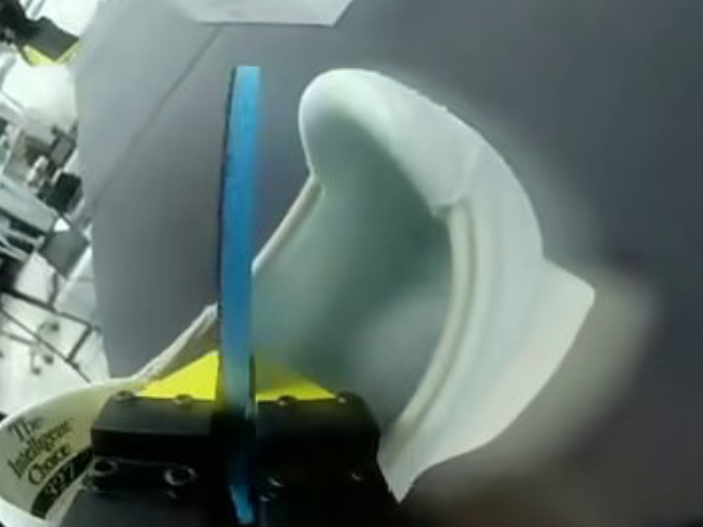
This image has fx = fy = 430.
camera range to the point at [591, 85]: 17 centimetres
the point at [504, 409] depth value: 15 centimetres
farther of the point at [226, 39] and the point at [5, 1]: the point at [226, 39]
